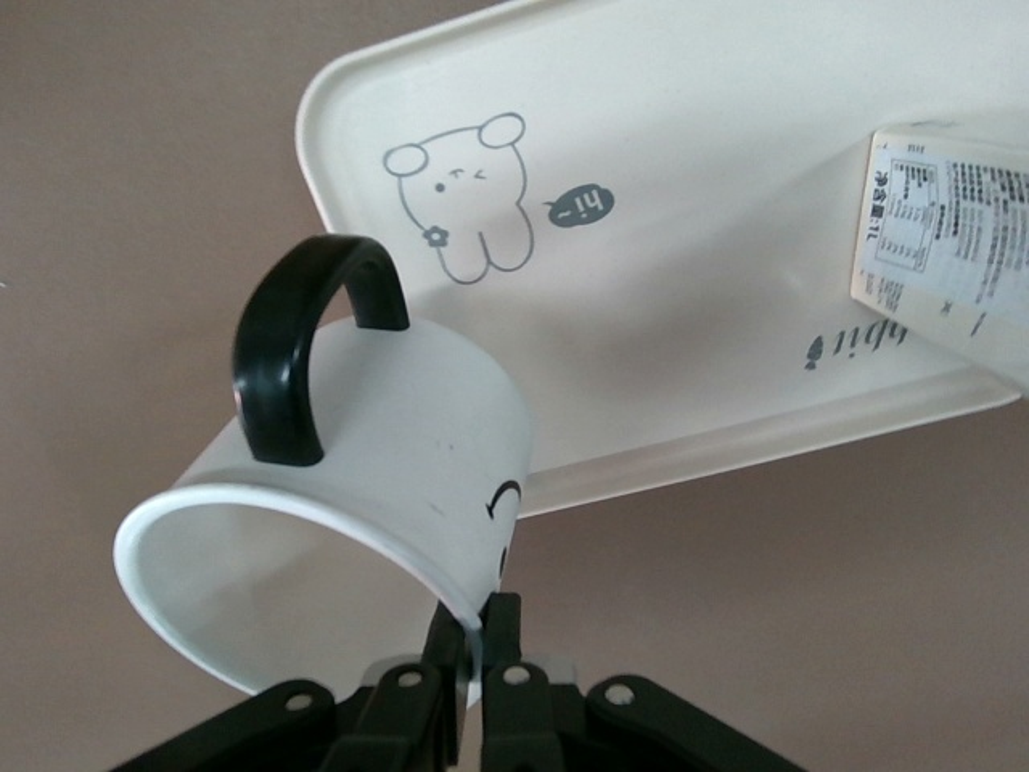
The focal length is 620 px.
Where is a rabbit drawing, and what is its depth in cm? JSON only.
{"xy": [463, 201], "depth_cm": 26.3}
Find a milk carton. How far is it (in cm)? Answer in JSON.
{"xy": [952, 250], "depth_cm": 22.1}
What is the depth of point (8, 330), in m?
0.289
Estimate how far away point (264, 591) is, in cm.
18.4
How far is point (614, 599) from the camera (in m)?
0.360
